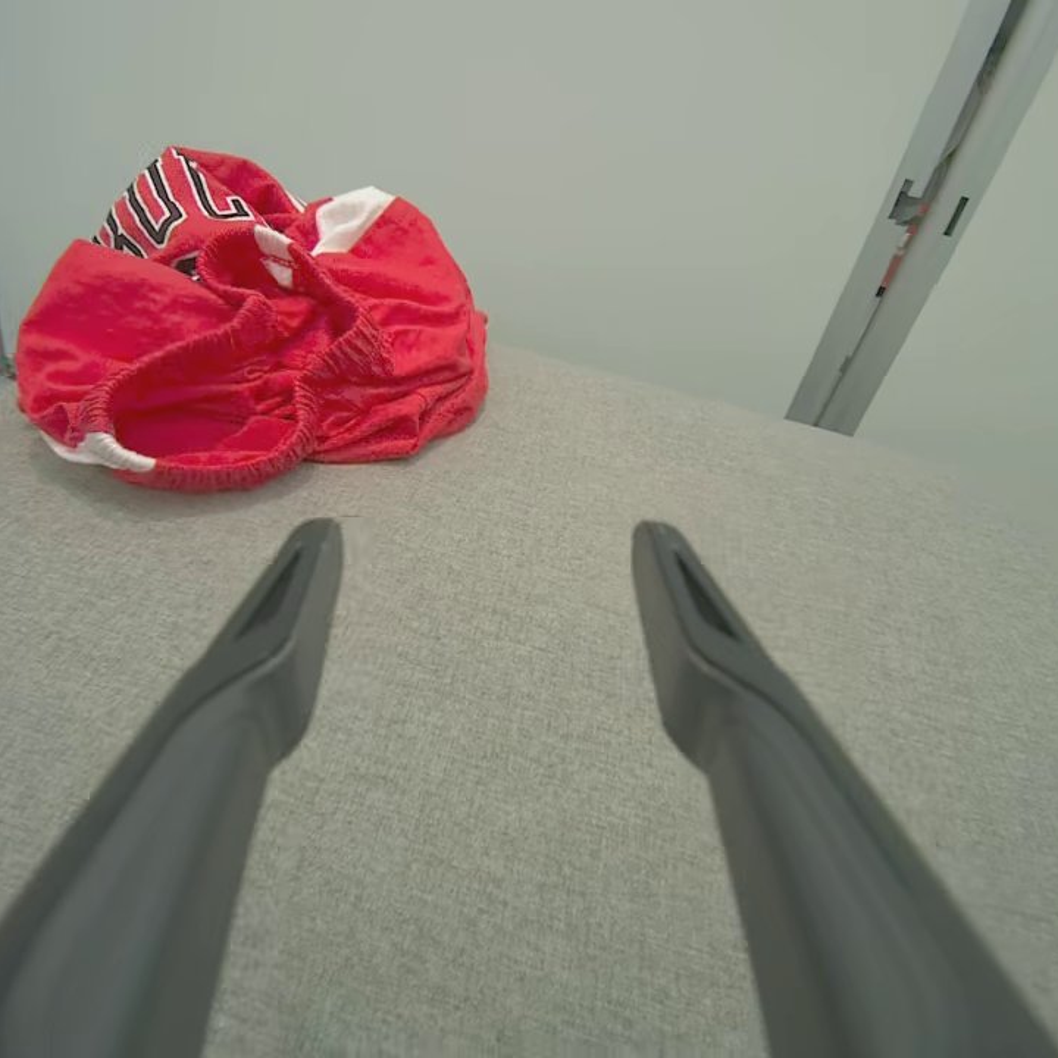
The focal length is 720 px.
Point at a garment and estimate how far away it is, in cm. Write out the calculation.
Pixel: (253, 346)
Edge pixels: (43, 288), (487, 390)
Apparent span = sqrt((487 - 43)^2 + (390 - 288)^2) = 456 px
Real span ≈ 20.4 cm
Depth = focal length * real span / apparent span = 720 * 20.4 / 456 = 32.2 cm
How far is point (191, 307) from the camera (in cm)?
31.2
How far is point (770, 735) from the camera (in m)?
0.070
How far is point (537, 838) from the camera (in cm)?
20.0
